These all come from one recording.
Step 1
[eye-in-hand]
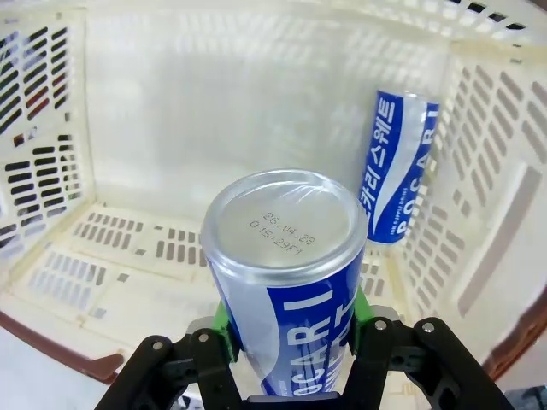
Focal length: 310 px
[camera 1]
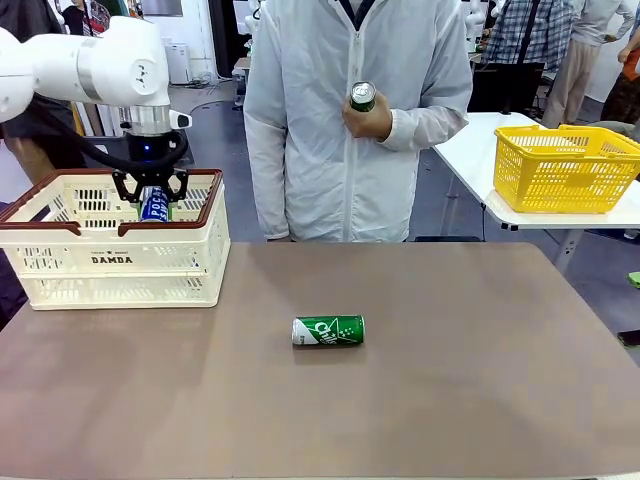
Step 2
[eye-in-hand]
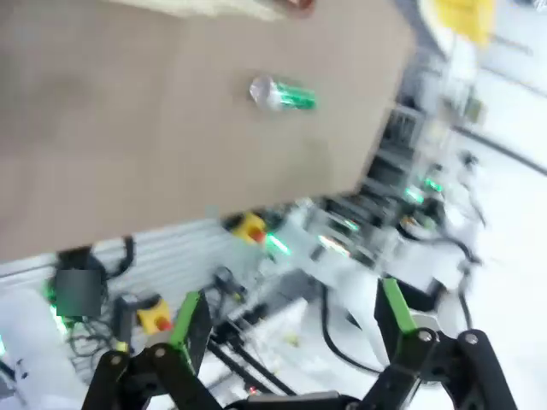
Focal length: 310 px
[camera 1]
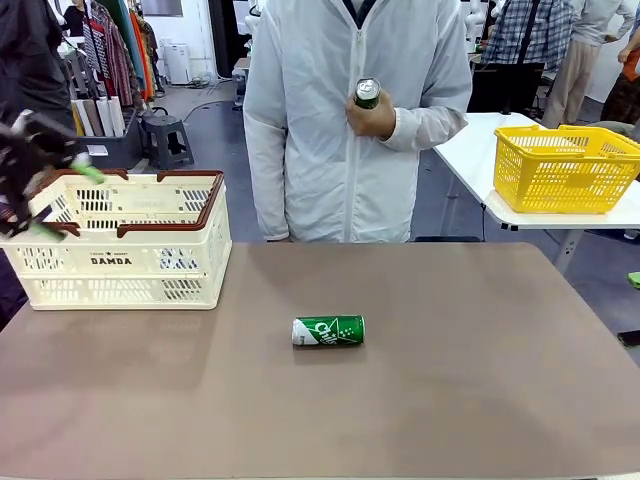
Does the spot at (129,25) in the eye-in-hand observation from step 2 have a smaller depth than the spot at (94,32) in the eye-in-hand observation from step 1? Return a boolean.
false

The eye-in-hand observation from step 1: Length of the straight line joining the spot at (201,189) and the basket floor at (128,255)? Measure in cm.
10.1

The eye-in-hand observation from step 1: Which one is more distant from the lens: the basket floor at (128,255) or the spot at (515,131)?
basket floor at (128,255)

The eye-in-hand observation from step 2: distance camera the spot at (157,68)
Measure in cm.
35.3

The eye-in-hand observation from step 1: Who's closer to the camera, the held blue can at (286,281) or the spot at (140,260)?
held blue can at (286,281)

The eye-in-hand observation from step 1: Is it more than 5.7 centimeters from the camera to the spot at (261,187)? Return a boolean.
true

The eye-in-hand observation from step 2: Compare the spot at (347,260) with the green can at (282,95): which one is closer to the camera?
green can at (282,95)

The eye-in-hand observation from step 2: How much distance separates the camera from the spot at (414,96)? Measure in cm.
328.4

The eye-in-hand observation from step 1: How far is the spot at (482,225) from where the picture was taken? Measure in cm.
16.2

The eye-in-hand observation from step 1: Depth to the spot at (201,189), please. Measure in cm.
31.5

